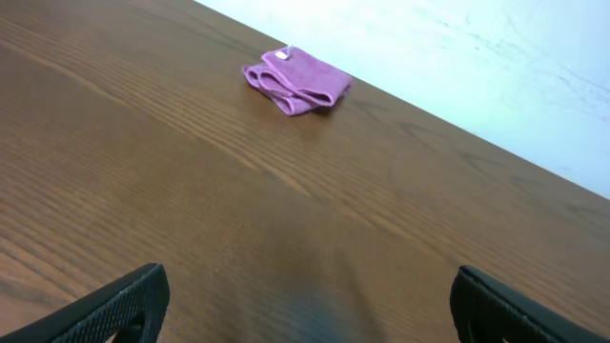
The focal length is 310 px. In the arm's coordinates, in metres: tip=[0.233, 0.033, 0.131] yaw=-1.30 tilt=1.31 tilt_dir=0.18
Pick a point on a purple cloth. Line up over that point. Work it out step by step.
Purple cloth: pixel (303, 84)
Going straight down, the gripper lands: below the picture
Gap right in the picture ≈ 0.029 m
Gap up in the picture ≈ 0.350 m
Picture right, in the arm's axes = (cos(yaw), sin(yaw)) = (cos(-1.30), sin(-1.30)) = (0.267, -0.964)
Picture up, in the arm's axes = (-sin(yaw), cos(yaw)) = (0.964, 0.267)
Move = gap right * picture right + gap up * picture up = 0.029 * (0.267, -0.964) + 0.350 * (0.964, 0.267) = (0.345, 0.065) m
Target = tip + move = (0.233, 0.033) + (0.345, 0.065) = (0.578, 0.098) m
Distance to move = sqrt(0.345^2 + 0.065^2) = 0.351 m
Already lined up (within 0.02 m)? 0.351 >= 0.02, so no
